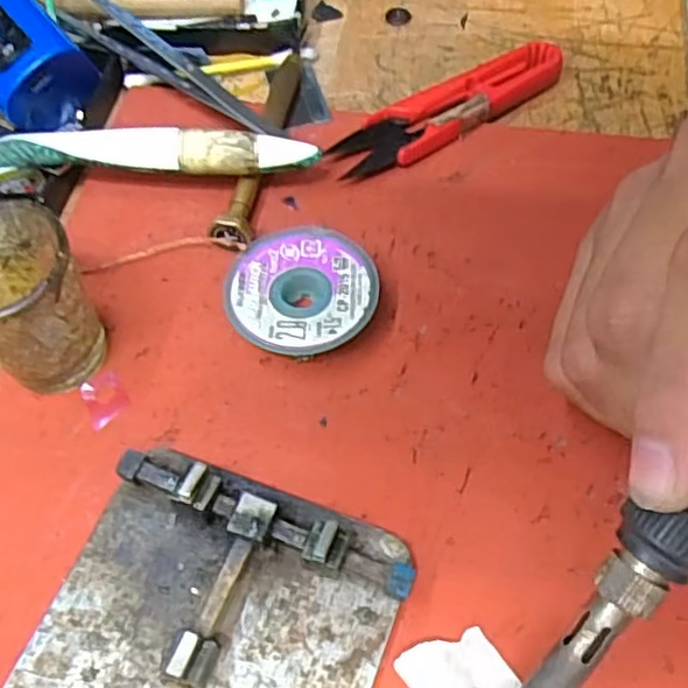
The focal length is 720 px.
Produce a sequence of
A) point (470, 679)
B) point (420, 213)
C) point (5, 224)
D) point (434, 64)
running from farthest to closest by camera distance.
1. point (434, 64)
2. point (420, 213)
3. point (5, 224)
4. point (470, 679)

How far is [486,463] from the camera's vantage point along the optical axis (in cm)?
19.8

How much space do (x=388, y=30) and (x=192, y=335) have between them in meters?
0.160

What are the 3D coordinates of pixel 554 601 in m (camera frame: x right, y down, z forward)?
(0.052, 0.064, 0.178)

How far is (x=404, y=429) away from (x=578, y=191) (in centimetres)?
10.7

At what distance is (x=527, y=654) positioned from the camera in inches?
6.77

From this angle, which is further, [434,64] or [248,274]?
[434,64]

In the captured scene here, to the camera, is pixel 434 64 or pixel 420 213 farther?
pixel 434 64

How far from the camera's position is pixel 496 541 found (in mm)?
186

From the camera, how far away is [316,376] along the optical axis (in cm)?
21.2

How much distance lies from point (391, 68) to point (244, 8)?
2.81 inches

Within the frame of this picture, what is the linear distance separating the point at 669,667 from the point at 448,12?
0.254 metres

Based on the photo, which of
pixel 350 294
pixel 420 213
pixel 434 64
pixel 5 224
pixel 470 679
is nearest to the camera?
pixel 470 679

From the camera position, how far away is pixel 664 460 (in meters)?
0.129

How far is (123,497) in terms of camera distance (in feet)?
0.626

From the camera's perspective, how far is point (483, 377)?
0.690 ft

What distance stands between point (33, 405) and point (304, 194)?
0.362 feet

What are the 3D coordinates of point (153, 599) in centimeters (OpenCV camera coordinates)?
(-4.7, 6.3, 17.8)

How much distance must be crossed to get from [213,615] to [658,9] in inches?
11.34

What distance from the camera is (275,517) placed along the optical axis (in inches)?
7.03

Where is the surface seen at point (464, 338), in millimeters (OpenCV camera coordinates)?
(36, -2, 217)

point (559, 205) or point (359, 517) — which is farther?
point (559, 205)

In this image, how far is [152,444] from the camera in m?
0.202
